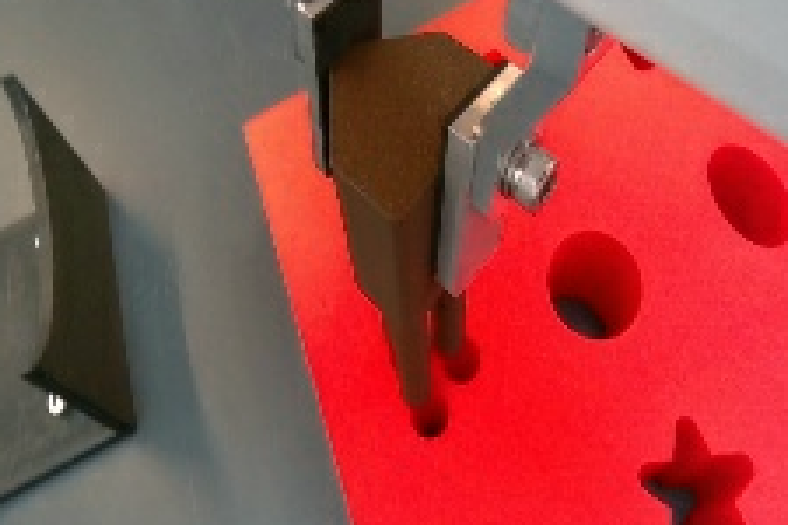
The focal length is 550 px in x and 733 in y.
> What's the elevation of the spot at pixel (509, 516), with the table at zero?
5.0 cm
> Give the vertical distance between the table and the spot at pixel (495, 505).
5.0 cm
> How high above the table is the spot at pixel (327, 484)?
0.0 cm
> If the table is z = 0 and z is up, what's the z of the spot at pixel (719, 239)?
4.9 cm
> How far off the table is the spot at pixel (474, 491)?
5.0 cm
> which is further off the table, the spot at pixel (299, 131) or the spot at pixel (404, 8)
the spot at pixel (299, 131)
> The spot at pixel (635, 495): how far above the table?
5.0 cm
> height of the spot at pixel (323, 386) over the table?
5.0 cm
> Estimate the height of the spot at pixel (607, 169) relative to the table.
4.9 cm
